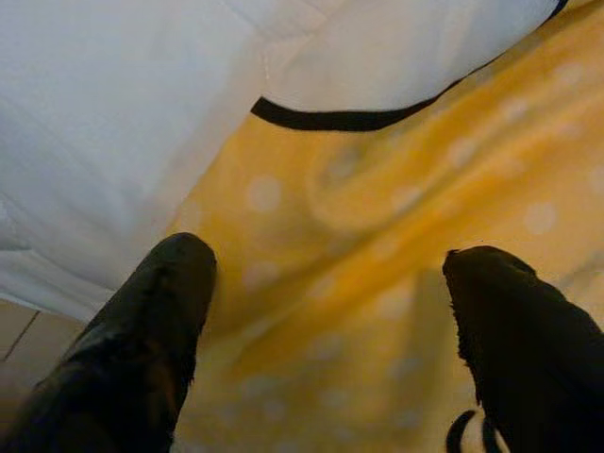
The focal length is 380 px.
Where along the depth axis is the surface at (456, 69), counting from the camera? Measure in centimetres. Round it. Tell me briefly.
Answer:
Roughly 11cm.
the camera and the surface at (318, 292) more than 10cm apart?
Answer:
Yes.
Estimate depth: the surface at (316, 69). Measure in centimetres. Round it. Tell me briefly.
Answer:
It's about 12cm away.
